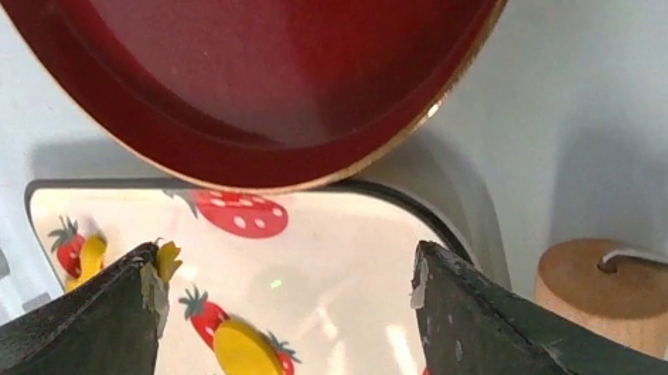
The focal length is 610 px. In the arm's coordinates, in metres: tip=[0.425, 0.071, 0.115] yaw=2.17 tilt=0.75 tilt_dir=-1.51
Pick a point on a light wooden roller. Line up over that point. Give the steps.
Light wooden roller: at (622, 303)
Spot straight below the gripper: (460, 122)
Error right in the picture ≈ 0.068 m
Error up in the picture ≈ -0.028 m
Picture right, in the arm's axes = (cos(yaw), sin(yaw)) = (cos(2.17), sin(2.17)) = (-0.564, 0.826)
Picture up, in the arm's axes = (-sin(yaw), cos(yaw)) = (-0.826, -0.564)
Move = error right * picture right + error up * picture up = 0.068 * (-0.564, 0.826) + (-0.028) * (-0.826, -0.564) = (-0.015, 0.072) m
Target = tip + move = (0.425, 0.071) + (-0.015, 0.072) = (0.410, 0.143) m
Distance to move = sqrt((-0.015)^2 + 0.072^2) = 0.074 m
Lined up before the move (within 0.02 m)? 0.074 >= 0.02, so no
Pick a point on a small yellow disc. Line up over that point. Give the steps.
Small yellow disc: at (246, 355)
Spot straight below the gripper: (460, 122)
Error right in the picture ≈ -0.110 m
Error up in the picture ≈ -0.185 m
Picture right, in the arm's axes = (cos(yaw), sin(yaw)) = (cos(2.17), sin(2.17)) = (-0.564, 0.826)
Picture up, in the arm's axes = (-sin(yaw), cos(yaw)) = (-0.826, -0.564)
Move = error right * picture right + error up * picture up = -0.110 * (-0.564, 0.826) + (-0.185) * (-0.826, -0.564) = (0.215, 0.013) m
Target = tip + move = (0.425, 0.071) + (0.215, 0.013) = (0.640, 0.084) m
Distance to move = sqrt(0.215^2 + 0.013^2) = 0.215 m
Lined up before the move (within 0.02 m)? 0.215 >= 0.02, so no
